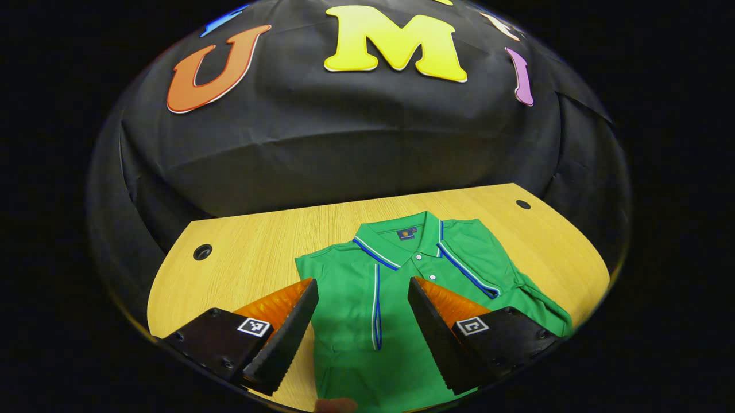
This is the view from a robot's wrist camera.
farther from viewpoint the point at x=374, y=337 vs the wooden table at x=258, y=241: The wooden table at x=258, y=241.
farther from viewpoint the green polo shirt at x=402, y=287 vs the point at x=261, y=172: The point at x=261, y=172.
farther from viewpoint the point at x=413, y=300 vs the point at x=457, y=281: The point at x=457, y=281.
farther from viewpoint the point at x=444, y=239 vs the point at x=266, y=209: The point at x=266, y=209.
